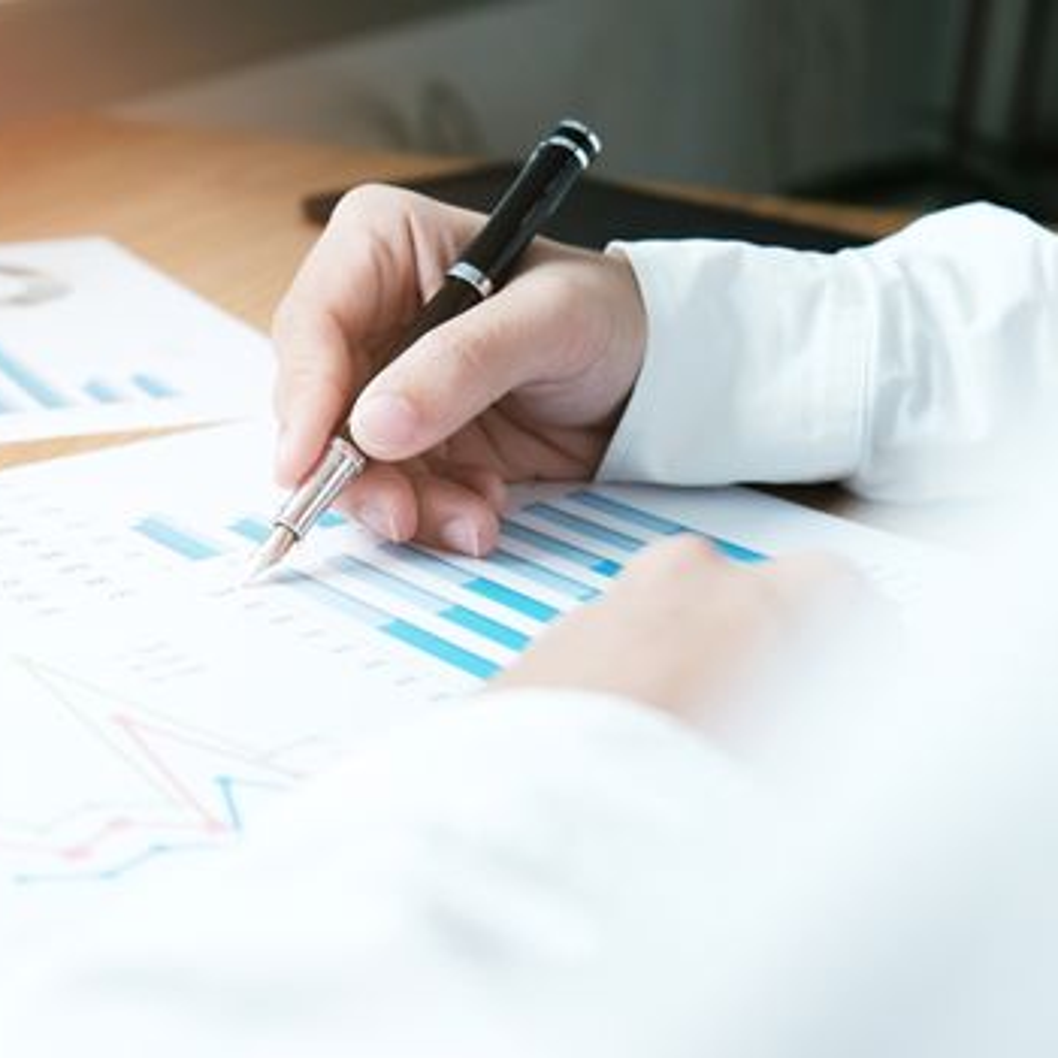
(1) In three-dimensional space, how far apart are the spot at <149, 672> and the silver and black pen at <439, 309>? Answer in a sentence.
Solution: The distance separating the spot at <149, 672> and the silver and black pen at <439, 309> is roughly 12.8 cm.
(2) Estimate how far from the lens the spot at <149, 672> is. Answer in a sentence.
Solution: The distance from the camera to the spot at <149, 672> is 52.9 cm.
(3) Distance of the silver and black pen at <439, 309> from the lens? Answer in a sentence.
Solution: The distance between the lens and the silver and black pen at <439, 309> is 61.4 cm.
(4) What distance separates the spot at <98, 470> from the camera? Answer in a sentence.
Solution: From the lens, the spot at <98, 470> is about 62.4 cm away.
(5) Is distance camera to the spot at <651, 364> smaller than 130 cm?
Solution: yes
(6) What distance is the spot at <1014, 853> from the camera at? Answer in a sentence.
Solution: The distance between the camera and the spot at <1014, 853> comes out to 38.6 cm.
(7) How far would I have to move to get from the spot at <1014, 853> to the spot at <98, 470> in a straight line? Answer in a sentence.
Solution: The Euclidean distance from the spot at <1014, 853> to the spot at <98, 470> measures 28.1 cm.
